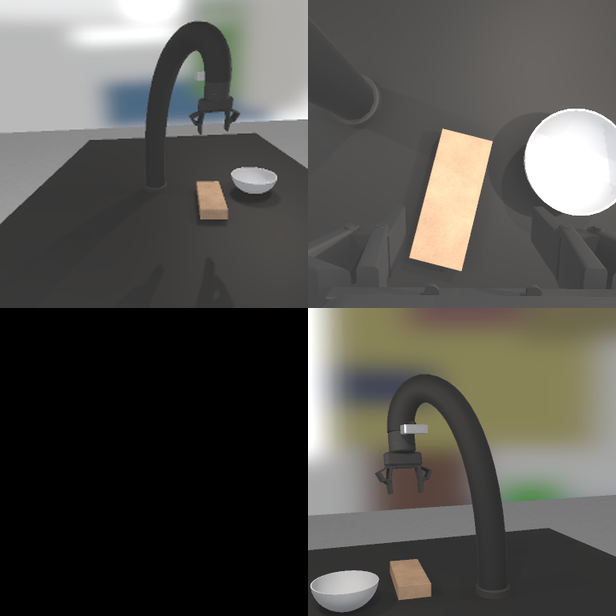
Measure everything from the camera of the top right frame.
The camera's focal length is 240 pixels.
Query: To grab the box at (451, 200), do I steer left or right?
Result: left
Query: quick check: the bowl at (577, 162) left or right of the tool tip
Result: right
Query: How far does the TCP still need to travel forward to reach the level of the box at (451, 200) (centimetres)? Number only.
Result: 21.0
